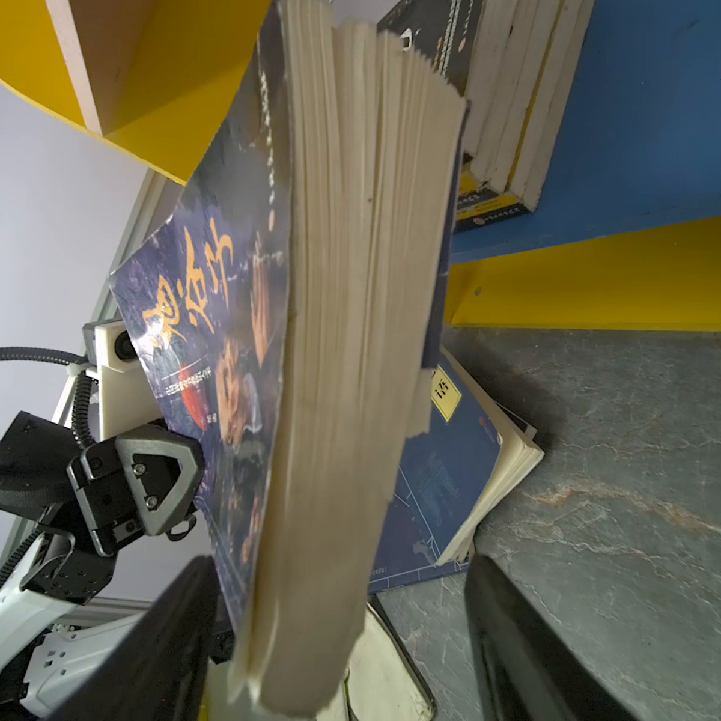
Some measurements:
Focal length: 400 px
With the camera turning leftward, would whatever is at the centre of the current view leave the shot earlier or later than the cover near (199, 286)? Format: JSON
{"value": "earlier"}

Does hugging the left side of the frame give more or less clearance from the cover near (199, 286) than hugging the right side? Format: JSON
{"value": "less"}

